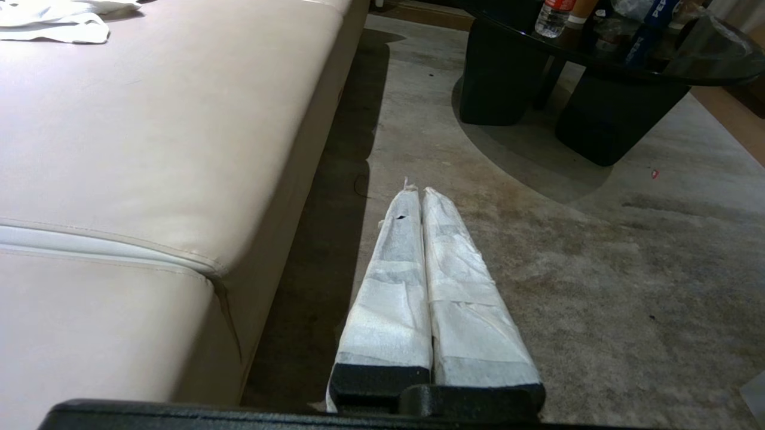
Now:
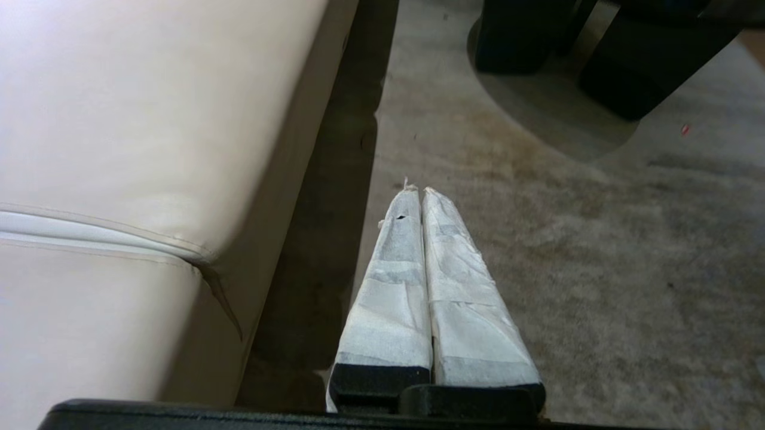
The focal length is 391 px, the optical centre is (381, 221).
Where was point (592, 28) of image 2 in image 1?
[563, 85]
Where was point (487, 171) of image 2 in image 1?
[473, 212]
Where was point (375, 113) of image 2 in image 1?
[367, 159]
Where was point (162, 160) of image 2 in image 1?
[180, 186]
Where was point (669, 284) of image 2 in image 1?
[651, 316]
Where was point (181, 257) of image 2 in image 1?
[196, 269]
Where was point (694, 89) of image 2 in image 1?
[660, 139]
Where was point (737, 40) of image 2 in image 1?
[691, 96]
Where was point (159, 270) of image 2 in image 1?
[177, 280]
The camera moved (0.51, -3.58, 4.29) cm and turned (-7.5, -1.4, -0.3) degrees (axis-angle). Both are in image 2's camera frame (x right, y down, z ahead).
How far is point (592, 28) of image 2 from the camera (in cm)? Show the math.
Same point in image 1: (563, 85)
Lens distortion: small
With the camera's turn undone = (563, 85) rotated by (7.5, 1.4, 0.3) degrees = (587, 23)
Parallax in x = 587 − 592 = -5 px, too small to triangulate
Depth by eye ≈ 157.5 cm
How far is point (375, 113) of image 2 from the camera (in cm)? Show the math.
Same point in image 1: (367, 159)
Lens distortion: small
With the camera's turn undone = (367, 159) rotated by (7.5, 1.4, 0.3) degrees = (377, 105)
Parallax in y = 105 − 113 = -8 px, too small to triangulate
Depth by eye ≈ 112.8 cm
